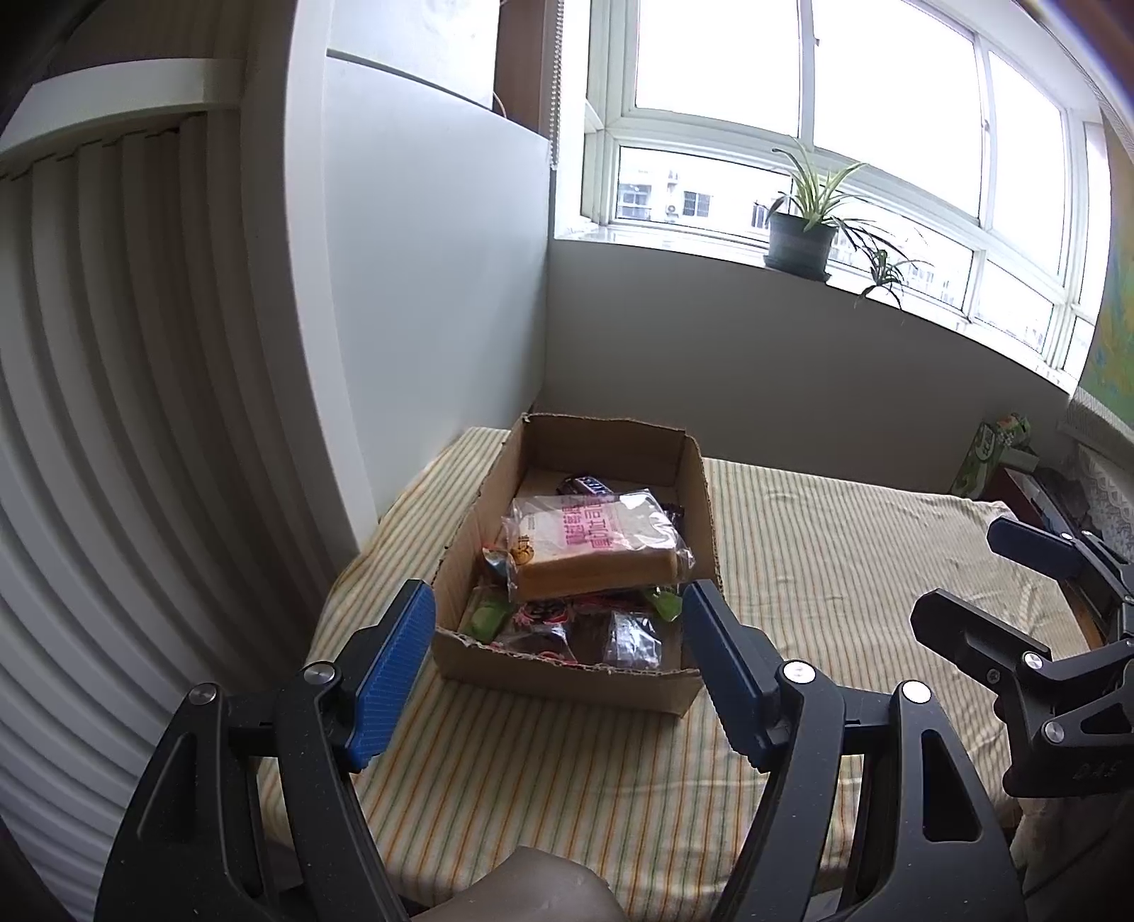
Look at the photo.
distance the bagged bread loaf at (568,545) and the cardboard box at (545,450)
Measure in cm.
It comes to 17.7 cm.
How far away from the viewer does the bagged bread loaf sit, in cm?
Roughly 27.3 cm.
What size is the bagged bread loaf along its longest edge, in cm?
It's 11.2 cm long.
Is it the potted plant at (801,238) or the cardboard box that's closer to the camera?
I'd say the cardboard box.
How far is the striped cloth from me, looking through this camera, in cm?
The camera is 19.0 cm from the striped cloth.
